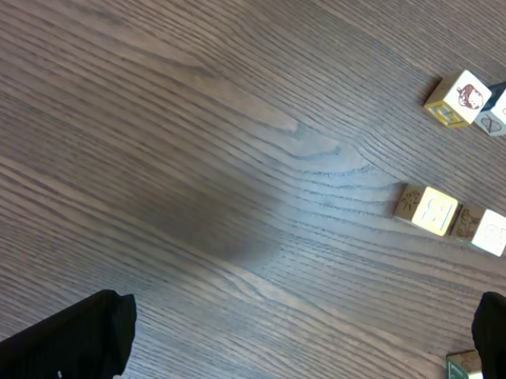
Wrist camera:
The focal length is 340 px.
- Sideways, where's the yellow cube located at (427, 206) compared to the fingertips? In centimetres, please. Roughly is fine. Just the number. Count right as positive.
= 10
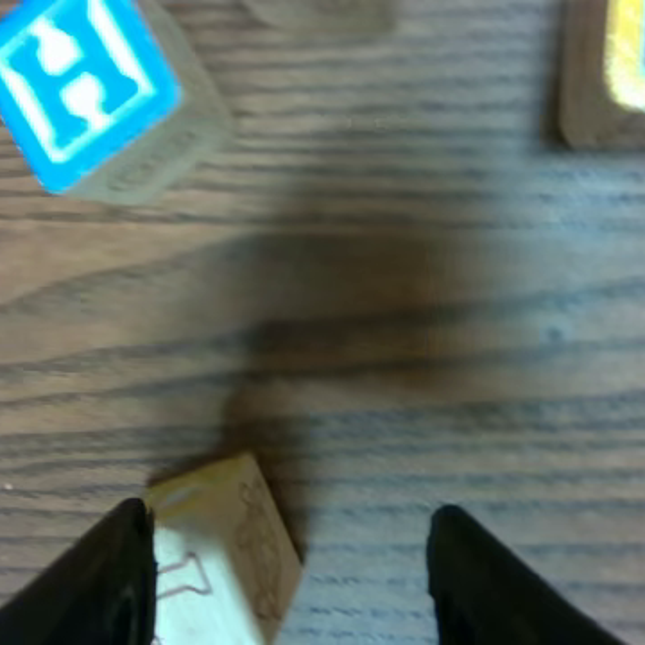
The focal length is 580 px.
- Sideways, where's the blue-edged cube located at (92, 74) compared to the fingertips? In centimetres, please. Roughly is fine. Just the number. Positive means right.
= -4
